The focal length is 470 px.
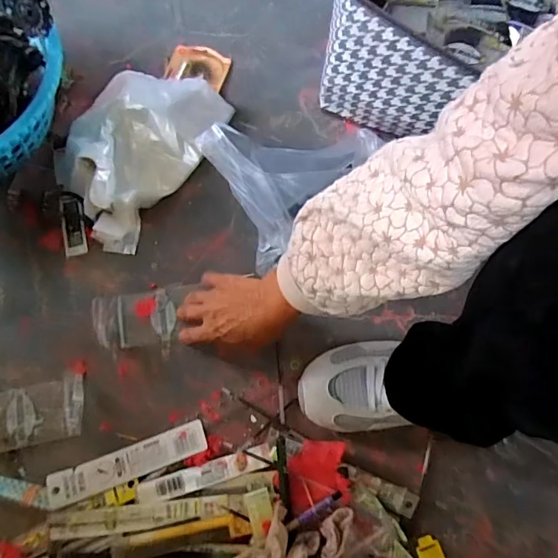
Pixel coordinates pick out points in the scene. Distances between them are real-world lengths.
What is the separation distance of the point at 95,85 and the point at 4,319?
35.3 centimetres

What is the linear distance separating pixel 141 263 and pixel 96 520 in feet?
0.960

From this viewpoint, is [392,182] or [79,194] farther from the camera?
[79,194]

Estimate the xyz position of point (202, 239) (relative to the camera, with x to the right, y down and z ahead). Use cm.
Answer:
(-10.2, -5.3, 61.7)

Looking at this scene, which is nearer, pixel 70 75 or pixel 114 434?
pixel 114 434

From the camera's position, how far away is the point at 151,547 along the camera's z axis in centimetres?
46.8

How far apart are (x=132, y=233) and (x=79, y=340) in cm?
14.9

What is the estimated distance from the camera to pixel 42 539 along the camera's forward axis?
48.4 cm

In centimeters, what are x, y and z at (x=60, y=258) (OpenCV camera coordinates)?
(-27.5, -2.6, 58.6)

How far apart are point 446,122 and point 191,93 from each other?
453mm

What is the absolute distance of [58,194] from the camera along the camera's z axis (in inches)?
24.07

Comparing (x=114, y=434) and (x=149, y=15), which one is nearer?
(x=114, y=434)

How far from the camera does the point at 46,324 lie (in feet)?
1.832

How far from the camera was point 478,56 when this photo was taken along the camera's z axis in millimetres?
627

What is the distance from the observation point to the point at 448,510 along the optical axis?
515 millimetres

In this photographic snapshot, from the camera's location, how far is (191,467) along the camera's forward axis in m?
0.510

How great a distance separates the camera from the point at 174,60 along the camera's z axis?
27.77 inches

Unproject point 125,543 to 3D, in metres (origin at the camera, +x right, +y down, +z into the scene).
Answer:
(-0.154, 0.266, 0.468)

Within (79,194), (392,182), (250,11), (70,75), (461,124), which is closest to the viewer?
(461,124)

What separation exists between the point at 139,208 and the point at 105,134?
0.102 meters

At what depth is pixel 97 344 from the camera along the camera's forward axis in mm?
552

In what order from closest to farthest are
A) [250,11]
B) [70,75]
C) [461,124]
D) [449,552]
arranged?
[461,124], [449,552], [70,75], [250,11]

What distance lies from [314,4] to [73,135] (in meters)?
0.436
